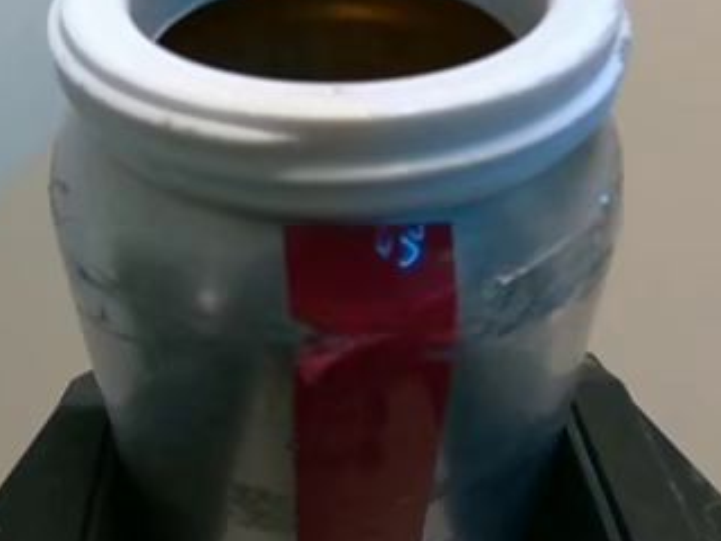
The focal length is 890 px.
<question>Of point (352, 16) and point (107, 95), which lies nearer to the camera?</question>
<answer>Point (107, 95) is closer to the camera.</answer>
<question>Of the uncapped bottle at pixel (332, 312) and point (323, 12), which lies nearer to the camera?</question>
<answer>The uncapped bottle at pixel (332, 312) is closer to the camera.</answer>
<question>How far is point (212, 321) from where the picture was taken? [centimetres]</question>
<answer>It's 6.5 centimetres away.</answer>
